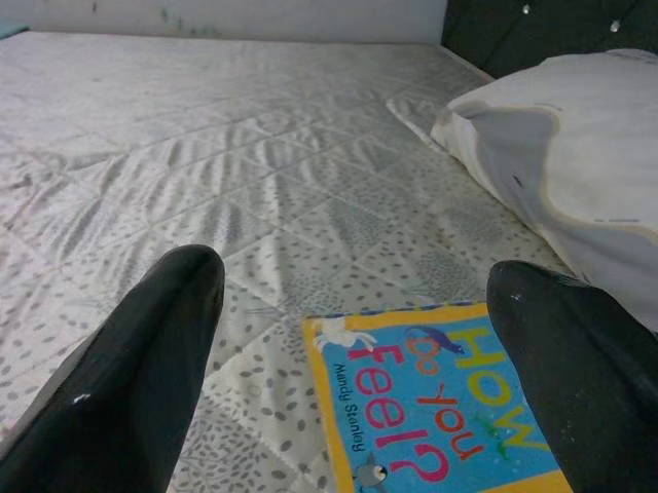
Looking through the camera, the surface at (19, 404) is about 11.4 inches away.
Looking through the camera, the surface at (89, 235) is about 17.6 inches away.
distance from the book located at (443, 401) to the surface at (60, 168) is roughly 22.2 inches
